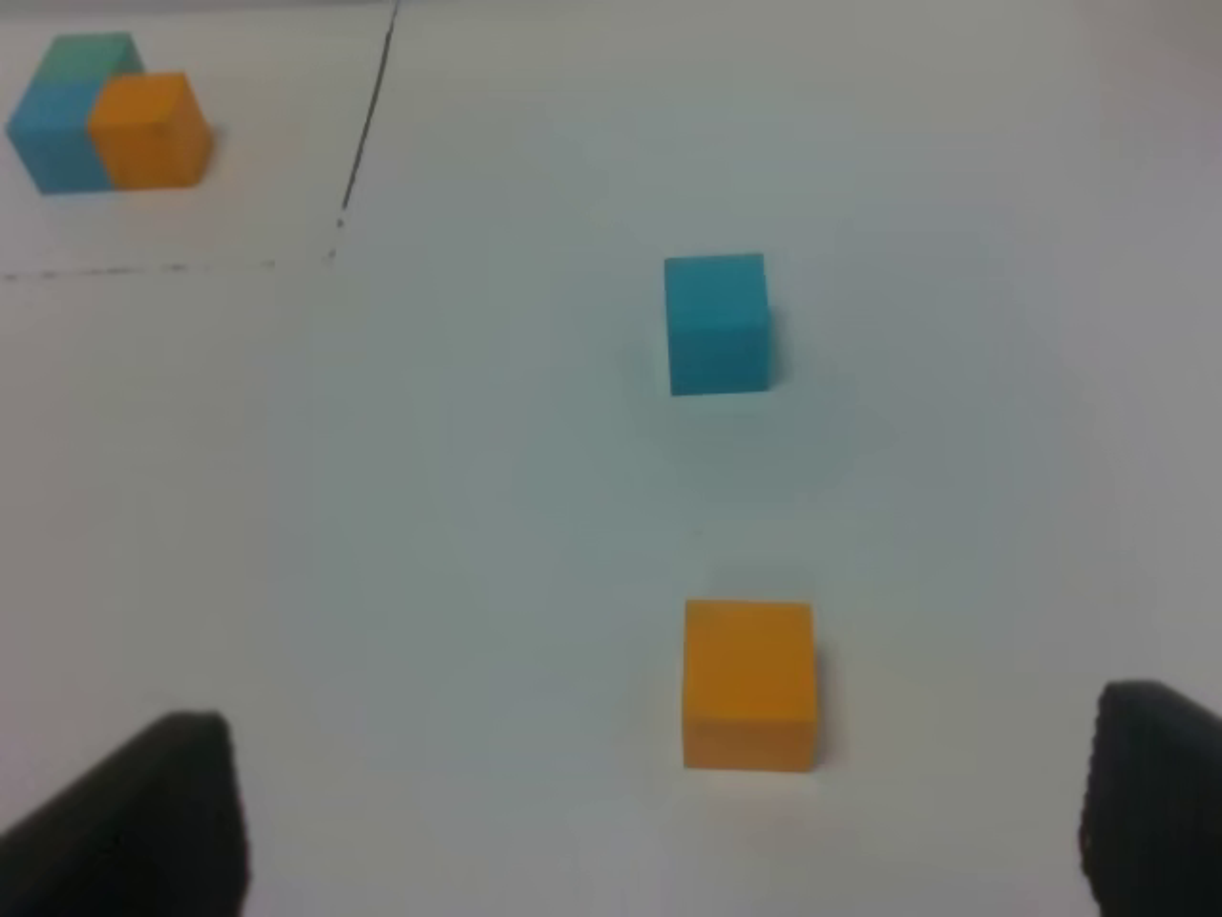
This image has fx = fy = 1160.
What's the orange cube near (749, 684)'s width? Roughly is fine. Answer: about 0.04 m
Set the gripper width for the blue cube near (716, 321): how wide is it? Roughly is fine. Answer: about 0.04 m
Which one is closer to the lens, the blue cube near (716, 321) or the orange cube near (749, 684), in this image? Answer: the orange cube
